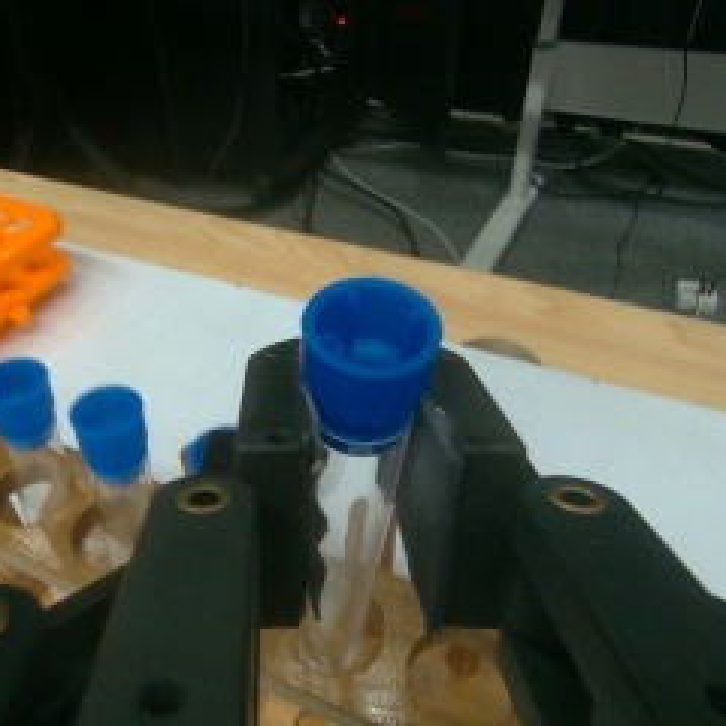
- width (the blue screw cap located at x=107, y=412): 15 millimetres.
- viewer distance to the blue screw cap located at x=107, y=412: 144 millimetres.
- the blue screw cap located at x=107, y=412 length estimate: 21 millimetres.
